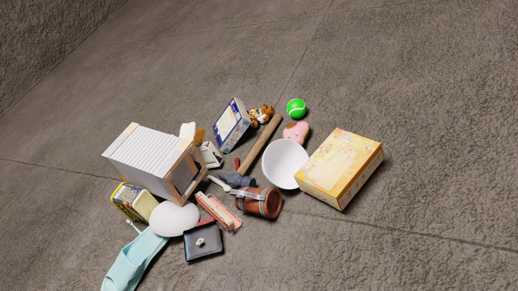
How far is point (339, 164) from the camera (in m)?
0.941
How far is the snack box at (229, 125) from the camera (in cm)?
127.9
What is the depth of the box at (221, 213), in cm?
107.3
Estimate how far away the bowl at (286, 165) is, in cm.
105.6
